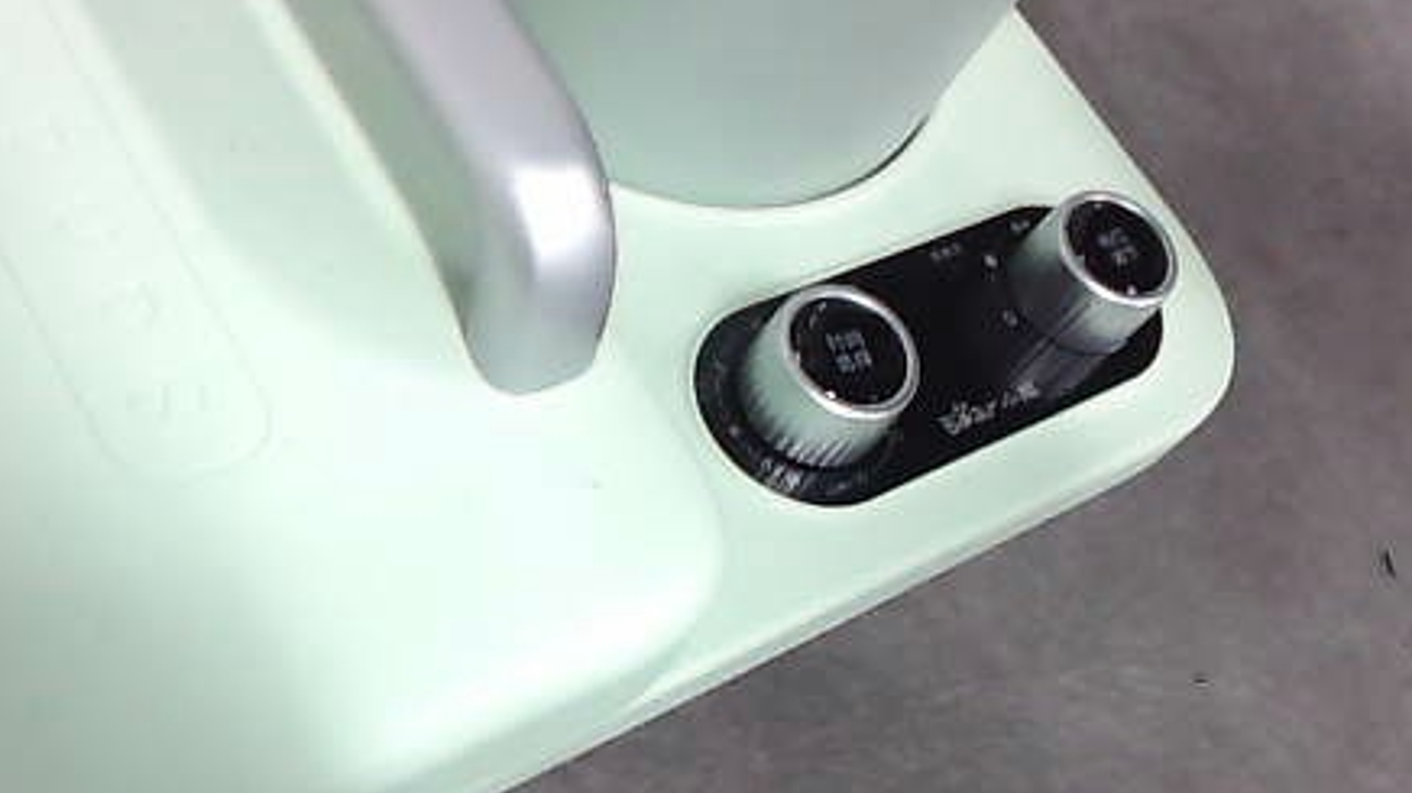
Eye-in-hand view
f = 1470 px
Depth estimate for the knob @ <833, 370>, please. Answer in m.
0.296 meters

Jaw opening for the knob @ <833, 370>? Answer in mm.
32 millimeters

